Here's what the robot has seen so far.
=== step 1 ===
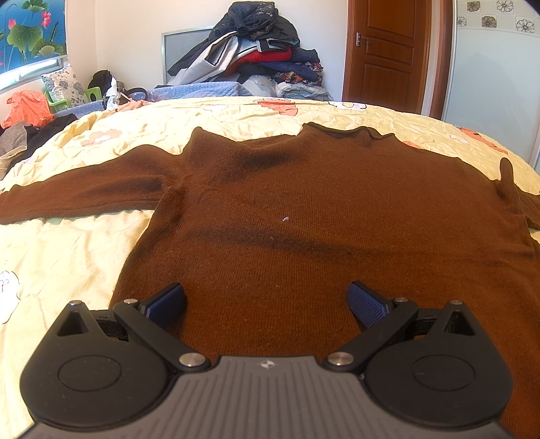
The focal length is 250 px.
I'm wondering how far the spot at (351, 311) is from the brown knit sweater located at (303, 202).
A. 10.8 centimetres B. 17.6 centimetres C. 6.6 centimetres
A.
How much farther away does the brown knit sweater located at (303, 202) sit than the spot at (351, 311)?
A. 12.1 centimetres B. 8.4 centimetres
B.
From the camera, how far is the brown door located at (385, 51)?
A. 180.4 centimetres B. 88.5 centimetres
A.
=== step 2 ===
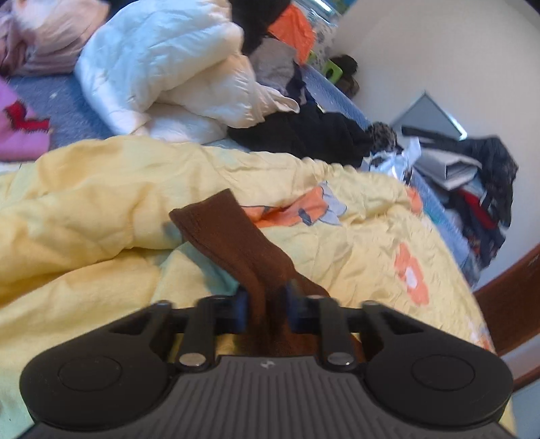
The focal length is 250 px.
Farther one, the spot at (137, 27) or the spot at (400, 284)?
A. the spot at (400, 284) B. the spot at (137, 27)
A.
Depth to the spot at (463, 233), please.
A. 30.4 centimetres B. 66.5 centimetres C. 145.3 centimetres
C.
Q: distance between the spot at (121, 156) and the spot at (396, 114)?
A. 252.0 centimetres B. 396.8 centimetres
A.
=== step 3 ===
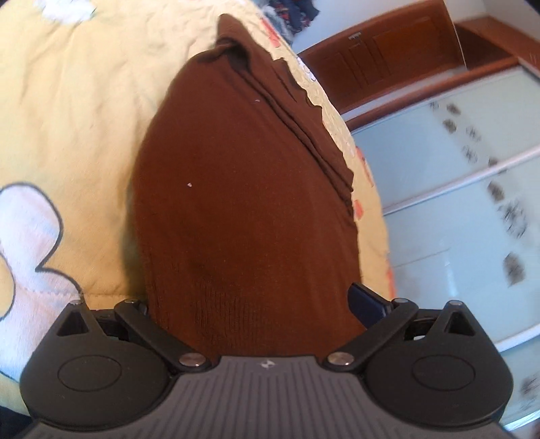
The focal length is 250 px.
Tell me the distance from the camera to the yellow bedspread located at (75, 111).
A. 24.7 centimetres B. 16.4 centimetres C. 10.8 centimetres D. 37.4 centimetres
C.
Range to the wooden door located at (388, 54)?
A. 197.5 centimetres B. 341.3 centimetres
A.
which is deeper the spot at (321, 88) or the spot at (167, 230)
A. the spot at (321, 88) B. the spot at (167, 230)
A.
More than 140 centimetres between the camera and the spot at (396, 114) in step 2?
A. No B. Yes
B.
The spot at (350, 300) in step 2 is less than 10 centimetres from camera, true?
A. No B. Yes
A.
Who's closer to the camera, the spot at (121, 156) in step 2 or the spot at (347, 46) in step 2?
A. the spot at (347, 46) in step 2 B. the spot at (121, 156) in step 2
B.
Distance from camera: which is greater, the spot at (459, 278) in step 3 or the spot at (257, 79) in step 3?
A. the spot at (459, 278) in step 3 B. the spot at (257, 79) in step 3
A.
